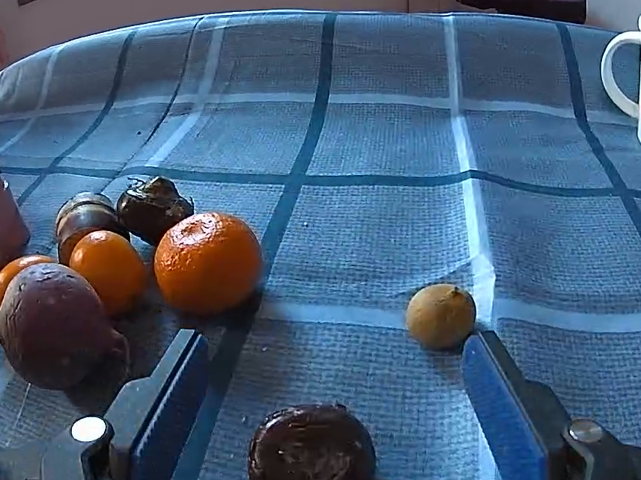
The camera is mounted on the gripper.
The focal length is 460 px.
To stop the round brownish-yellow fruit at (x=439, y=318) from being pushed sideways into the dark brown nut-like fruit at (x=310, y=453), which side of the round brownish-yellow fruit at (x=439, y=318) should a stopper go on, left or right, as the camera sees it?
left

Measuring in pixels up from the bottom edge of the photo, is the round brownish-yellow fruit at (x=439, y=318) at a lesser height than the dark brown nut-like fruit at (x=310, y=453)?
no

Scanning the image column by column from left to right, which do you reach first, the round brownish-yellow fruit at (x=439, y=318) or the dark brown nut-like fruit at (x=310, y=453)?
the dark brown nut-like fruit

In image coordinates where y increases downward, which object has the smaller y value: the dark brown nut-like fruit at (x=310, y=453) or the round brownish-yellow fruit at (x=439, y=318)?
the round brownish-yellow fruit

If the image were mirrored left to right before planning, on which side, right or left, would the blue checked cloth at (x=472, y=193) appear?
left

